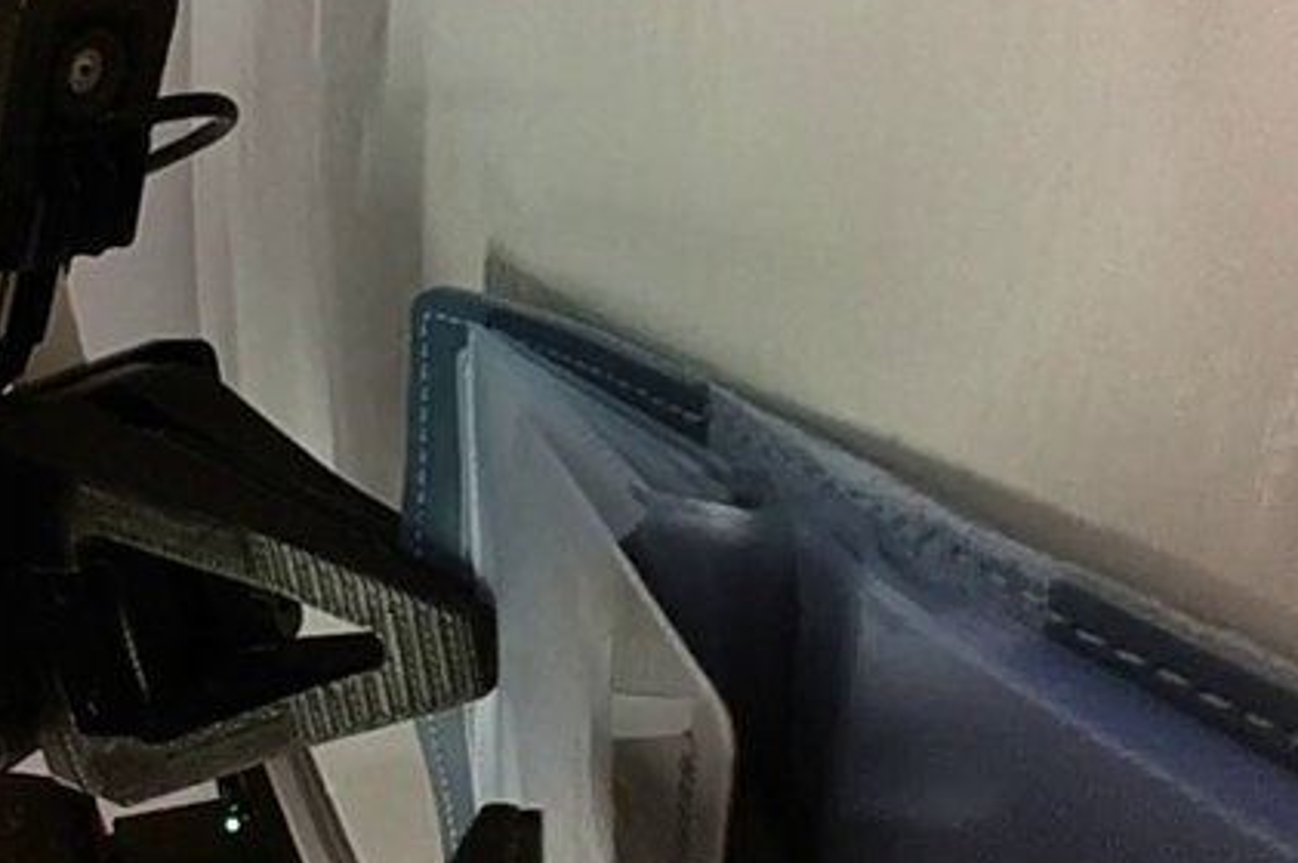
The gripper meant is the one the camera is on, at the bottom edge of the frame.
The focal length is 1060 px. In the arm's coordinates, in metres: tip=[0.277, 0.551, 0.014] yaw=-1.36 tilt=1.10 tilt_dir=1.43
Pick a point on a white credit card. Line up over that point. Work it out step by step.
White credit card: at (608, 735)
Going straight down, the gripper lands at: (642, 834)
Offset right in the image ≈ -0.010 m
Offset up in the image ≈ 0.006 m
Image right, in the arm's axes = (cos(yaw), sin(yaw)) = (cos(-1.36), sin(-1.36)) = (0.209, -0.978)
Image up, in the arm's axes = (-sin(yaw), cos(yaw)) = (0.978, 0.209)
Move = offset right × image right + offset up × image up = -0.010 × (0.209, -0.978) + 0.006 × (0.978, 0.209) = (0.004, 0.011) m
New position = tip + move = (0.277, 0.551) + (0.004, 0.011) = (0.281, 0.562) m
Distance to move = √(0.004² + 0.011²) = 0.012 m
Lined up to begin with (within 0.02 m)? 0.012 < 0.02, so yes
